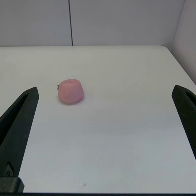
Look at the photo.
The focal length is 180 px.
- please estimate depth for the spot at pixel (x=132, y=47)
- Around 70.9cm.
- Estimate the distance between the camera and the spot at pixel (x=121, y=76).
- Close to 54.5cm.
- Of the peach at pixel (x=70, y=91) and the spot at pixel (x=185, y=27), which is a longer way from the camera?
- That's the spot at pixel (x=185, y=27).
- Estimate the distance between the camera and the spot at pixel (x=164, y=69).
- Maybe 59.5cm.
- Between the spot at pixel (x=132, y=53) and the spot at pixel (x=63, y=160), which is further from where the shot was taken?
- The spot at pixel (x=132, y=53), it's more distant.
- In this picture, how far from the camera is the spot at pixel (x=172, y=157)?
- About 34.2cm from the camera.
